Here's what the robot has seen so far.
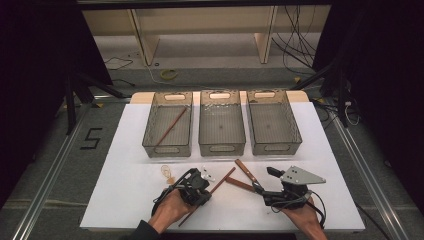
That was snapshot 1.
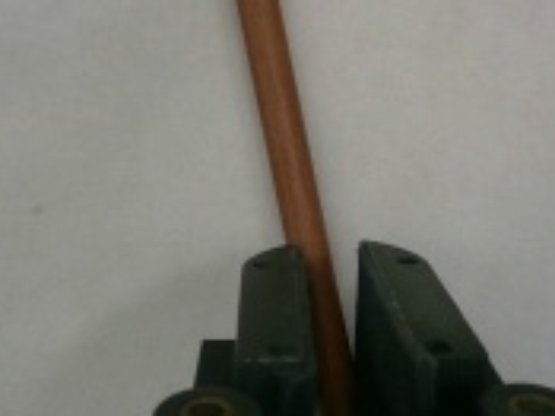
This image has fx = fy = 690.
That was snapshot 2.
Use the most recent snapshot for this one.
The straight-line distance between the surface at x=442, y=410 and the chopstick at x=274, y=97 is 6 cm.
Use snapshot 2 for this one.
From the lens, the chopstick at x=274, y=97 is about 12 cm away.
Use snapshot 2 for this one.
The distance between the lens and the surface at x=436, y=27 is 12 cm.
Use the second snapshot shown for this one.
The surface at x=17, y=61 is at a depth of 12 cm.
